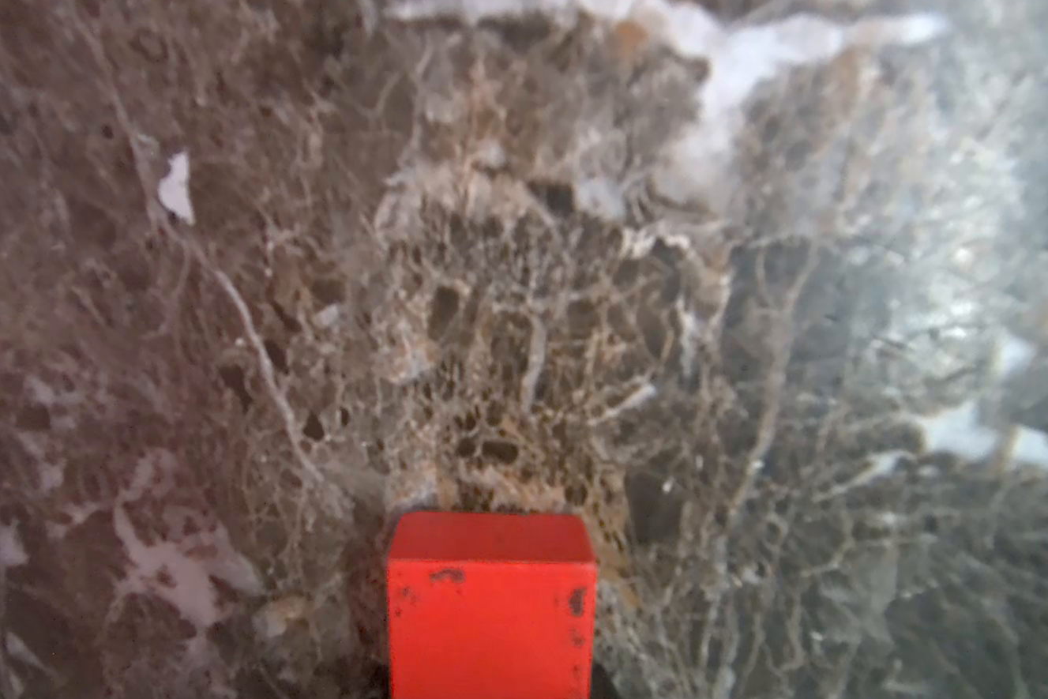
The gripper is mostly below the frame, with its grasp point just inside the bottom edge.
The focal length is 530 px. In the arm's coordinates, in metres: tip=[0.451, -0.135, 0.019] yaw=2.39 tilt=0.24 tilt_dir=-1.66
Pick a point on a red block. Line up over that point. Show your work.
Red block: at (490, 621)
Where the gripper would land: (492, 692)
Error right in the image ≈ 0.001 m
Error up in the image ≈ 0.023 m
Image right, in the arm's axes = (cos(yaw), sin(yaw)) = (cos(2.39), sin(2.39)) = (-0.731, 0.683)
Image up, in the arm's axes = (-sin(yaw), cos(yaw)) = (-0.683, -0.731)
Move = error right · image right + error up · image up = 0.001 · (-0.731, 0.683) + 0.023 · (-0.683, -0.731) = (-0.016, -0.016) m
Target = tip + move = (0.451, -0.135) + (-0.016, -0.016) = (0.435, -0.151) m
Length of the move = √((-0.016)² + (-0.016)²) = 0.023 m
Lined up before the move (within 0.02 m)? 0.023 ≥ 0.02, so no
